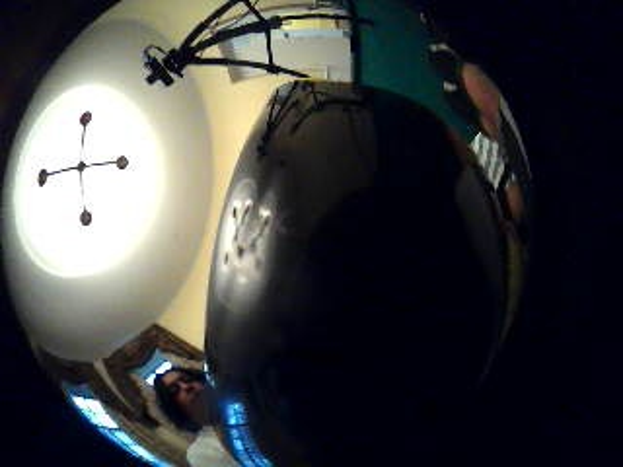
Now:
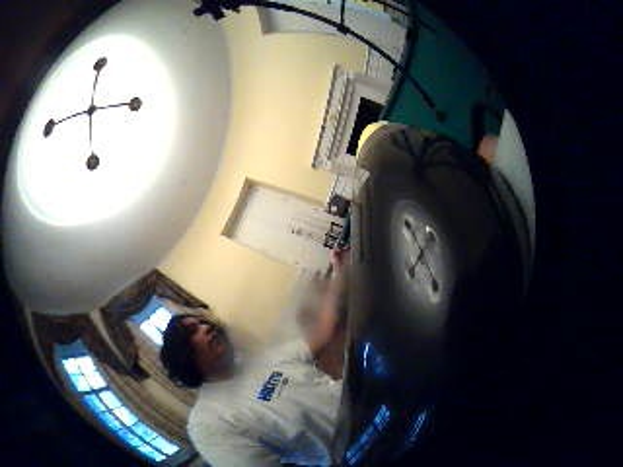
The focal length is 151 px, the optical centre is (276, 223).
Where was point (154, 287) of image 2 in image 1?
[156, 342]
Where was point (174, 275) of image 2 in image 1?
[175, 328]
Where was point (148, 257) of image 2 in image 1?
[147, 312]
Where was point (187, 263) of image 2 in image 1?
[188, 315]
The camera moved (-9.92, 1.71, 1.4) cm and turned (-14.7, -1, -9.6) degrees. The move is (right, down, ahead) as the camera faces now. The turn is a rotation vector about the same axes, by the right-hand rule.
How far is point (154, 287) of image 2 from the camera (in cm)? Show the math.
Match in image 1: (156, 342)
Lens distortion: too large to triangulate
Depth by eye ≈ 211.6 cm
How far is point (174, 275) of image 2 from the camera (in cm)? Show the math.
Match in image 1: (175, 328)
Lens distortion: too large to triangulate
Depth by eye ≈ 253.2 cm
